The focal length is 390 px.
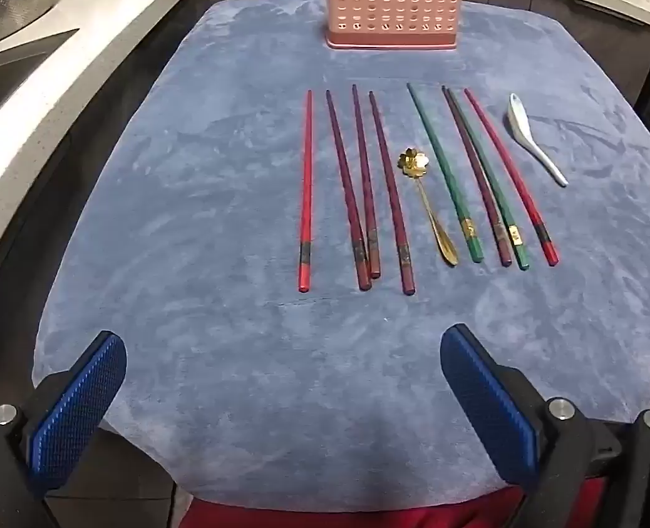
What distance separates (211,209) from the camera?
317mm

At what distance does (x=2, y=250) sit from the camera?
0.873 ft

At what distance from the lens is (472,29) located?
497mm

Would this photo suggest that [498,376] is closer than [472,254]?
Yes

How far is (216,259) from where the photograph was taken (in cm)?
29.2

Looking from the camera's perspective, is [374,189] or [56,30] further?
[56,30]

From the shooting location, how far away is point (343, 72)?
0.422 m

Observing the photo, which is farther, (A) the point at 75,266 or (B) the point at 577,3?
(B) the point at 577,3

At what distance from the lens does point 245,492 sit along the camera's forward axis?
0.731ft

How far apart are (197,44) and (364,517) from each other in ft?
1.964

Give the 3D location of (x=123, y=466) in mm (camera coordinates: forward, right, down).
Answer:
(551, -340, 376)

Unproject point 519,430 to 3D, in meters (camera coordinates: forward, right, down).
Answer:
(0.071, 0.043, 0.037)

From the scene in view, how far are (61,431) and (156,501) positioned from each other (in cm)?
78.5

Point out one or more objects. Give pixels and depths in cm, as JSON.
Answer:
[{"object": "white ceramic spoon", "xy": [527, 141], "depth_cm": 34.9}, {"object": "metal bowl", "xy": [13, 5], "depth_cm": 44.8}, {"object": "blue cloth-covered table", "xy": [216, 343], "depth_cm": 25.9}, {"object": "gold flower-shaped spoon", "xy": [429, 206], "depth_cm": 31.7}]

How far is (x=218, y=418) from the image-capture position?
23.3 centimetres

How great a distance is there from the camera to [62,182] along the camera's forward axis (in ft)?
1.153

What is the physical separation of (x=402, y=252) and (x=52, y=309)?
0.295 meters

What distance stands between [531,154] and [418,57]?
204mm
